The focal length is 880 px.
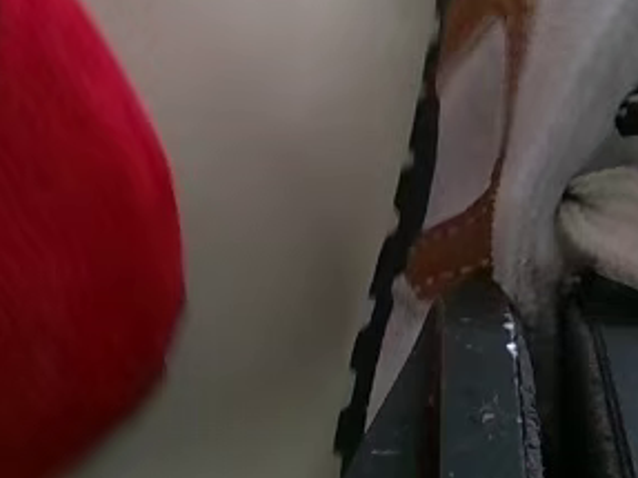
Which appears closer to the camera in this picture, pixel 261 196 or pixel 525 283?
pixel 525 283

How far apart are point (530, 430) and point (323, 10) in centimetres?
7.7

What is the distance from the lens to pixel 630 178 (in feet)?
0.269

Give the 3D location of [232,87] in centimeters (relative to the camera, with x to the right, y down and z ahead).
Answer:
(-1.1, -2.1, 12.2)

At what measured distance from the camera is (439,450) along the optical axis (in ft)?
0.212

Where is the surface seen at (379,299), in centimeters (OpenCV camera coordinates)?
(0.8, 0.8, 12.1)

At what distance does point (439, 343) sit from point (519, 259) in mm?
14

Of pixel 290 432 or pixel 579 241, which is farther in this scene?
pixel 290 432

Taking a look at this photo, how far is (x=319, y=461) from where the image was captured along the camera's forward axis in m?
0.116

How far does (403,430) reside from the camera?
0.069 meters

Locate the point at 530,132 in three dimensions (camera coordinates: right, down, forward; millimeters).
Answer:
(21, -10, 84)

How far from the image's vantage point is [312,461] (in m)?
0.116

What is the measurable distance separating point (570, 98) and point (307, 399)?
56 mm

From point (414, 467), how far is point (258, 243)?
0.191ft

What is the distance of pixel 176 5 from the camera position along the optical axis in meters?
0.121

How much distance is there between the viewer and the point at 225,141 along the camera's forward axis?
12.0 cm

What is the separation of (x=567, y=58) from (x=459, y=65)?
3.1cm

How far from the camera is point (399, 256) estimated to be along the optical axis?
12.3 cm

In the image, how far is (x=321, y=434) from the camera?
0.382 feet
